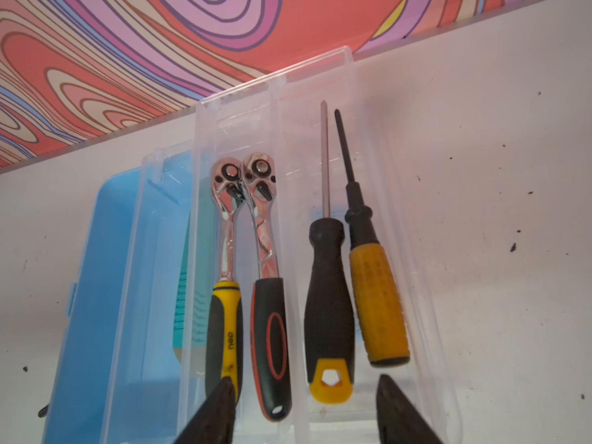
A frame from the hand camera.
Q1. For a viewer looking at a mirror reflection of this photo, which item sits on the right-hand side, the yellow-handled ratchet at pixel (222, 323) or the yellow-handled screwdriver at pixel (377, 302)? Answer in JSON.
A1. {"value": "the yellow-handled ratchet"}

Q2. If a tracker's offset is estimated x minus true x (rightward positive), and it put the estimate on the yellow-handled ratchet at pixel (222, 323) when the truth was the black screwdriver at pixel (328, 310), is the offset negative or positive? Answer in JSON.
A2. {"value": "negative"}

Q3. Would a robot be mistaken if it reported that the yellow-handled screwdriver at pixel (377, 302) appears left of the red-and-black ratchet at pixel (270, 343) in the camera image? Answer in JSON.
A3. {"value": "yes"}

